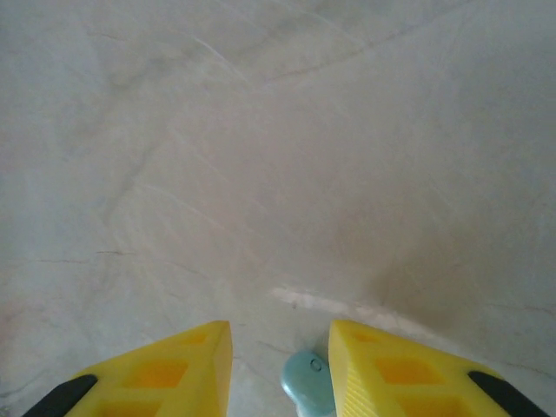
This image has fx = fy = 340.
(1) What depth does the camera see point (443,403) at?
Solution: ~57 mm
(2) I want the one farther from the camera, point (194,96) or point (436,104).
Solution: Point (194,96)
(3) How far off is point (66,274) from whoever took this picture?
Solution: ~216 mm
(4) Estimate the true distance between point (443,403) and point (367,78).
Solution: ~73 mm
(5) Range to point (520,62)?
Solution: ~70 mm
